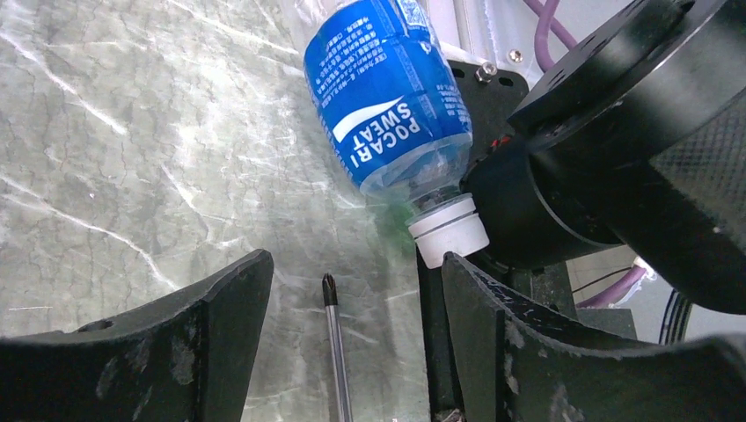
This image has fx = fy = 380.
Does the cap located at (446, 230) lie on the left-hand or right-hand side of the gripper?
right
The blue label: still ahead of the fingertips after they advance 0.1 m in the direction they face? Answer yes or no.
no
What left-right shift would put the TCP in line with the blue label in metres? Leave out the unit. Count right as positive.
+0.010
Forward distance along the tool axis, fingertips to the cap located at (446, 230) in metres? Leave out the unit.
0.013
